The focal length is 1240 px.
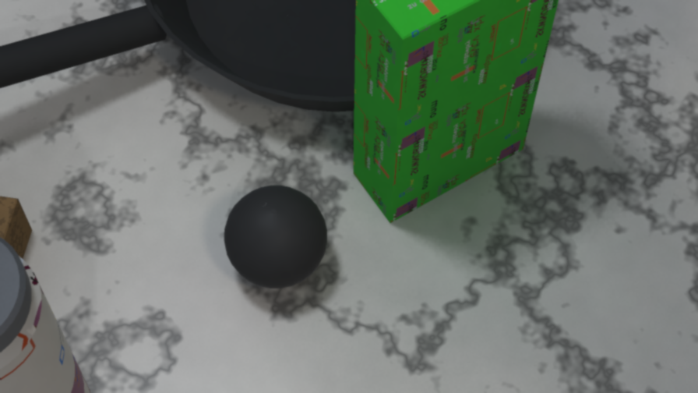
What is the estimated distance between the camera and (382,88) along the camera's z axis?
0.584 metres

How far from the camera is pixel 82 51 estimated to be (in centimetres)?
67.4

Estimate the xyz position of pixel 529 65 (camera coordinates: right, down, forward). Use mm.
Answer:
(91, -66, 621)

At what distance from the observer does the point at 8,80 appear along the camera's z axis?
66.0cm

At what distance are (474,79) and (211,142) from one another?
0.174 meters

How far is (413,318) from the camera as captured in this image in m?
0.647

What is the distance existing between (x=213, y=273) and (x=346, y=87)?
5.41 inches

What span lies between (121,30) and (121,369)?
187 millimetres

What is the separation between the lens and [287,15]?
74.2cm

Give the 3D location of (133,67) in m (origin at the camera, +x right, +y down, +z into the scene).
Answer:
(-0.127, -0.076, 0.727)

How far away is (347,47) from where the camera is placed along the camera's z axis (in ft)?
2.396

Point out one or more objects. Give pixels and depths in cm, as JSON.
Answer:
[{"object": "ball", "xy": [275, 236], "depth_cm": 61.4}]

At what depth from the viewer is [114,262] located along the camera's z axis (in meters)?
0.662

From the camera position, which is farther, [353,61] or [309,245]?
[353,61]

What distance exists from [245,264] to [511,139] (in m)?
0.166

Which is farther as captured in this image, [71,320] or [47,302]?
[71,320]

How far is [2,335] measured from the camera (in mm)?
483

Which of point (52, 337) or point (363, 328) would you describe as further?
point (363, 328)
